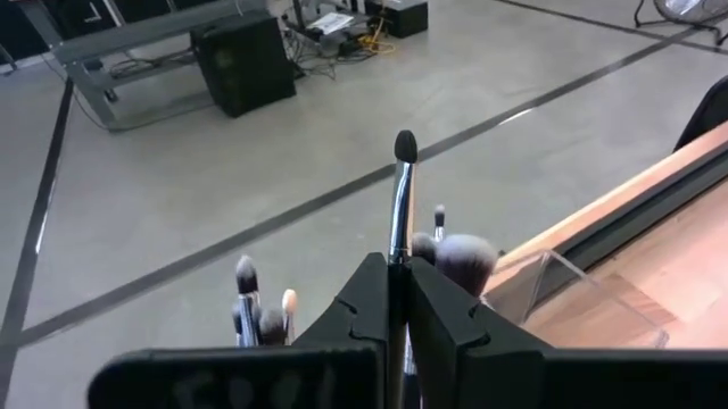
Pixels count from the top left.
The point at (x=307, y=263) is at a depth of 135.7 centimetres.
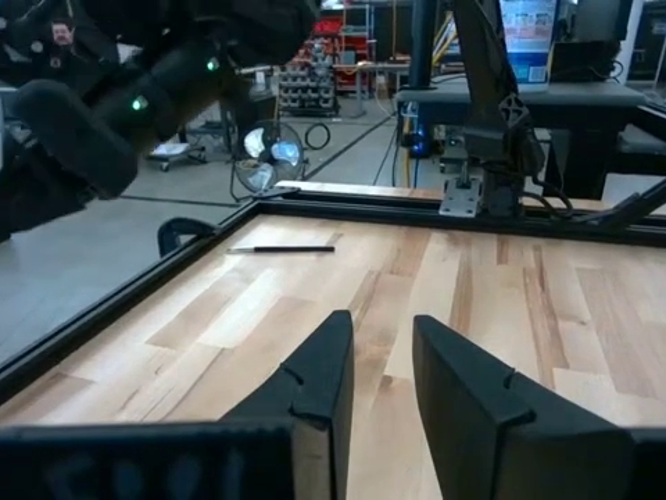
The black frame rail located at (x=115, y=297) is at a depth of 45.5 centimetres.
